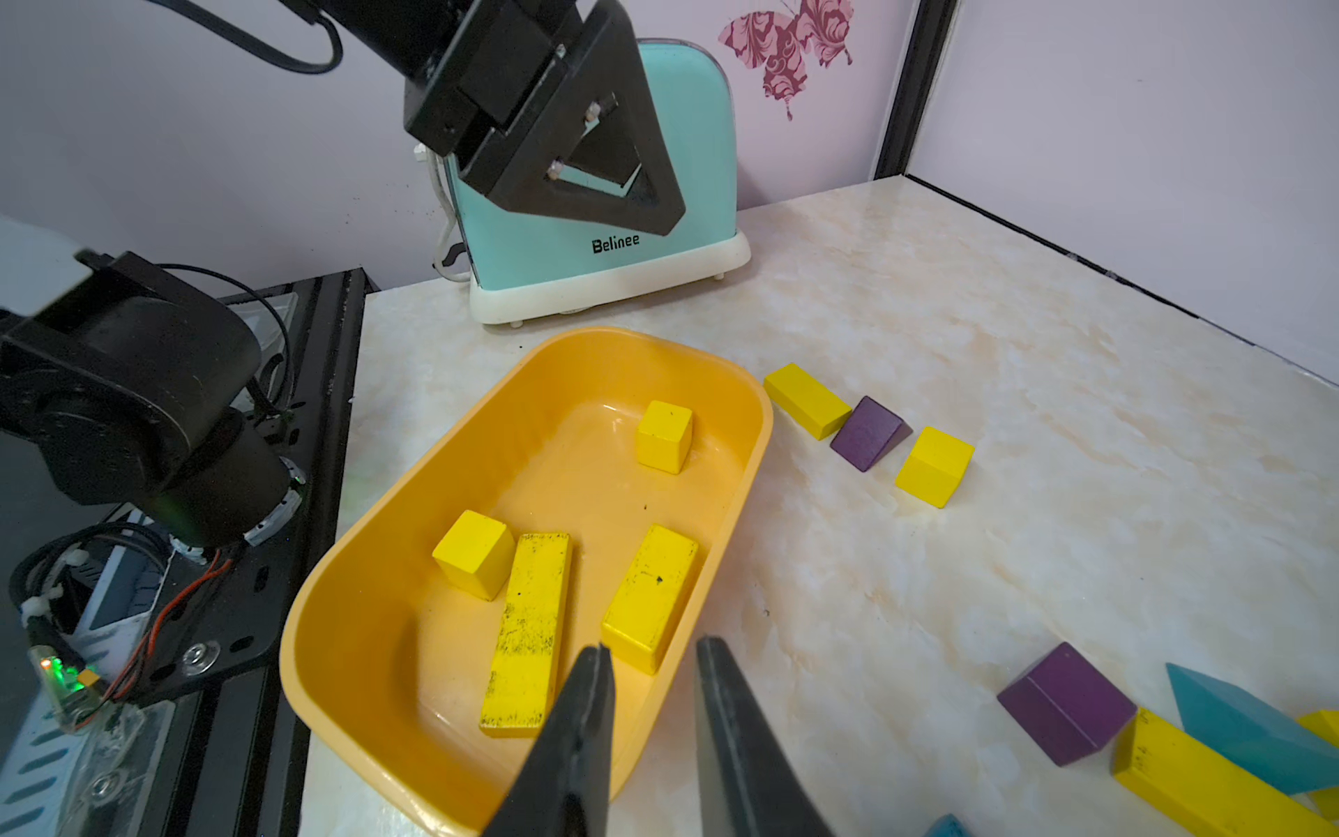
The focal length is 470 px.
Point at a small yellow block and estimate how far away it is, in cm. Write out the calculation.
Pixel: (806, 399)
Edge pixels: (771, 373), (839, 427)
Span in pixels = √((839 - 771)² + (427 - 373)²) = 87 px
Actual span ≈ 6.3 cm
Distance from the camera = focal length · actual span / span in pixels = 470 · 6.3 / 87 = 34.0 cm
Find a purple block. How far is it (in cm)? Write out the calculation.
Pixel: (1062, 702)
Edge pixels: (1032, 738), (1101, 674)
Span in pixels = √((1101 - 1032)² + (738 - 674)²) = 94 px
Actual span ≈ 3.9 cm
Distance from the camera = focal length · actual span / span in pixels = 470 · 3.9 / 94 = 19.5 cm
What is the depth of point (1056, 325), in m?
0.410
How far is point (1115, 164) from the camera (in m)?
0.464
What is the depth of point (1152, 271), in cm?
45.8
